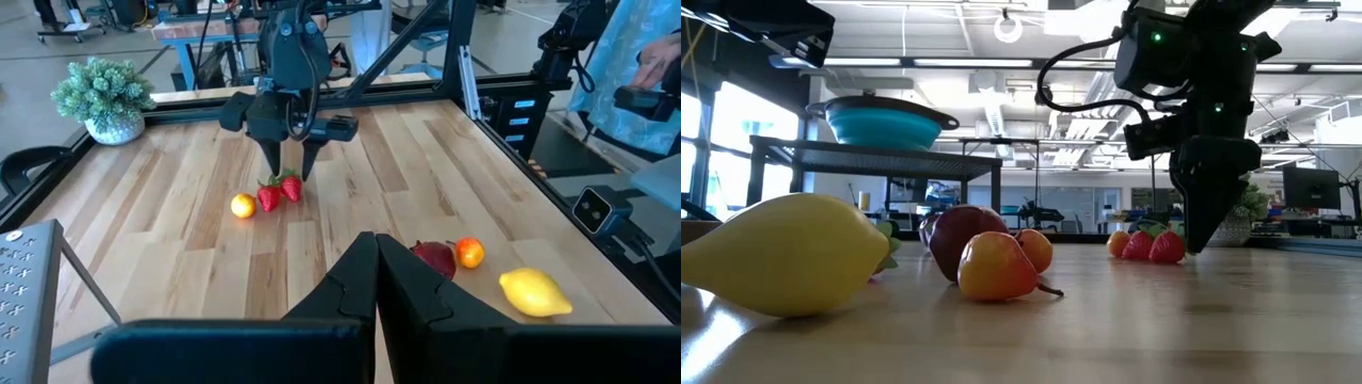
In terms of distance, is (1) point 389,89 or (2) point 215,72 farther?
(2) point 215,72

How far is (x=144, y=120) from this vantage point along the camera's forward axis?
696 millimetres

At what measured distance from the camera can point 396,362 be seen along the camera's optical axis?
0.263ft

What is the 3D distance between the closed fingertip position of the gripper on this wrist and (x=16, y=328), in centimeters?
21.4

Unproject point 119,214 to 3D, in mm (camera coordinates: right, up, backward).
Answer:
(-315, -27, -483)

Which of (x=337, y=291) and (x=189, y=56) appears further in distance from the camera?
(x=189, y=56)

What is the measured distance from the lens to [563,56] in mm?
717

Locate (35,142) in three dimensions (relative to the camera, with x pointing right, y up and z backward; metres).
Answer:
(-2.221, 0.376, -2.462)

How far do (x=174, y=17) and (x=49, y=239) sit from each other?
1711 mm

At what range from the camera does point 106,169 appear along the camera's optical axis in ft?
1.888

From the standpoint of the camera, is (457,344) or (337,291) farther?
(337,291)

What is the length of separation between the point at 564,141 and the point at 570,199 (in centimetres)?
219.3

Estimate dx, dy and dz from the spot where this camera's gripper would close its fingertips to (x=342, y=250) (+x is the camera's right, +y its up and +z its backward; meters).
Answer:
(-0.011, -0.047, -0.304)

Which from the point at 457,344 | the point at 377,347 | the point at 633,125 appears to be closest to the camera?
the point at 457,344

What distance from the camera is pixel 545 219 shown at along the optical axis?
441mm

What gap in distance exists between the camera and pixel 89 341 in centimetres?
32.6

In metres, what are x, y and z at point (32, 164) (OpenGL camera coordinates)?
(-0.499, 0.048, -0.547)

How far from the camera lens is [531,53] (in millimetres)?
3258

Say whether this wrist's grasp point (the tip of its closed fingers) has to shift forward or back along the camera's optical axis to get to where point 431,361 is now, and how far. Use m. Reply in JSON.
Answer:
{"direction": "back", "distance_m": 0.052}

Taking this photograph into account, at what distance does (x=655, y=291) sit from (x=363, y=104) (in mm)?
559

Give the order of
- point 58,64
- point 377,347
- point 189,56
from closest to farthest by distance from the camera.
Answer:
point 377,347, point 189,56, point 58,64

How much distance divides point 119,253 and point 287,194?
0.724 feet

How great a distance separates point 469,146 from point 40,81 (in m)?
4.514

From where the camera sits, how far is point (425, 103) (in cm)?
75.3

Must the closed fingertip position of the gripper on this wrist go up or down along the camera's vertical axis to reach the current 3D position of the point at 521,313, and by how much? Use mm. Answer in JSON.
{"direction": "down", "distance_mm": 98}

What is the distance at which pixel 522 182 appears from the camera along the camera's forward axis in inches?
19.99

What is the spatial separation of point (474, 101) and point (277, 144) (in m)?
0.414
